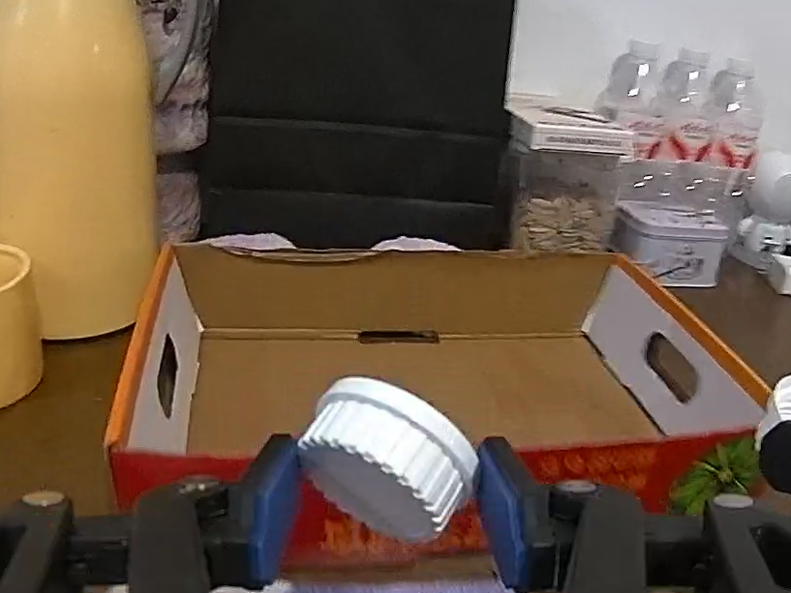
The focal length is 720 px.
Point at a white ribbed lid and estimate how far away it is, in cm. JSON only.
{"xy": [384, 457], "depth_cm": 13.3}
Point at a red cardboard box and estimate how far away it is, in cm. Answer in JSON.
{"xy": [572, 356], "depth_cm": 51.5}
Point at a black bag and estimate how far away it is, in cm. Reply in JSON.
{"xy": [363, 38], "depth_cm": 57.5}
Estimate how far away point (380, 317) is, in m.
0.509
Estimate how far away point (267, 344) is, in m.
0.490
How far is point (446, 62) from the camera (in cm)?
58.3
